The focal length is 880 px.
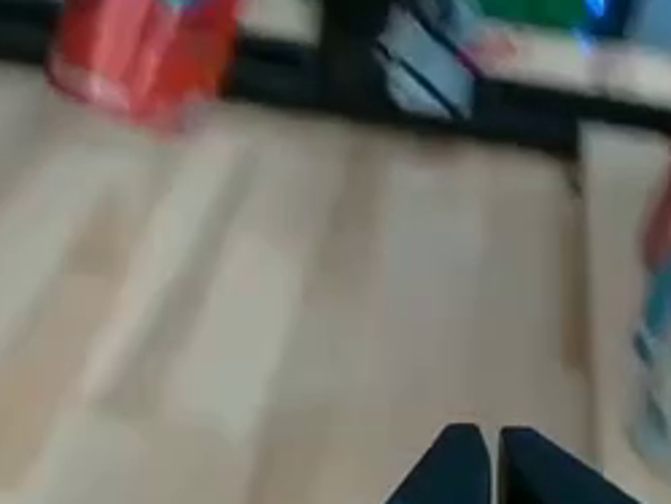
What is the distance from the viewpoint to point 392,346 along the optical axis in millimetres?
467

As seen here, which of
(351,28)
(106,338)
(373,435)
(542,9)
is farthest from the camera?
(542,9)

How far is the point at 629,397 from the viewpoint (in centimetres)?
39.0

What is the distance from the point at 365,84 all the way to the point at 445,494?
54.7cm

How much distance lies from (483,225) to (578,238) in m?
0.061

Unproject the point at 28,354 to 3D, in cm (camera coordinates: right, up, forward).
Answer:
(-15.0, -5.1, 44.7)

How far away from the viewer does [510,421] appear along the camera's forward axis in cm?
43.2

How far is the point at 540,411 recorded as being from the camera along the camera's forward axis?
437mm

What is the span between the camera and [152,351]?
454 mm

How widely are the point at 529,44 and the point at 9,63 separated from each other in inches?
16.04

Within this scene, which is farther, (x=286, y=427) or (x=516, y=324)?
(x=516, y=324)

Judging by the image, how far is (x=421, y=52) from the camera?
638mm

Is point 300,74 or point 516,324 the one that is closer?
point 516,324

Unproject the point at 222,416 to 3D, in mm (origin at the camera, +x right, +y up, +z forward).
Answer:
(-53, -79, 424)

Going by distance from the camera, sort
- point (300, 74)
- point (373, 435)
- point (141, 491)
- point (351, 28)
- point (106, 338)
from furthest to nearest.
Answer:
1. point (300, 74)
2. point (351, 28)
3. point (106, 338)
4. point (373, 435)
5. point (141, 491)

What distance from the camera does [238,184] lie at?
1.861ft

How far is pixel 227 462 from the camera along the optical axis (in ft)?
1.327

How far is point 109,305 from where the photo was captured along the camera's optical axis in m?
0.477

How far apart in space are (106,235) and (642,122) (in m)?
0.389

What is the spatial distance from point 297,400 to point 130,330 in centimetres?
9.7

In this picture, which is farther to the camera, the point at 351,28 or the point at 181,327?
the point at 351,28

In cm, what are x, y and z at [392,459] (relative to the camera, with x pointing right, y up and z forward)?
(2.7, -9.9, 41.0)

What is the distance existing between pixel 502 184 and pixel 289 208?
0.146 metres
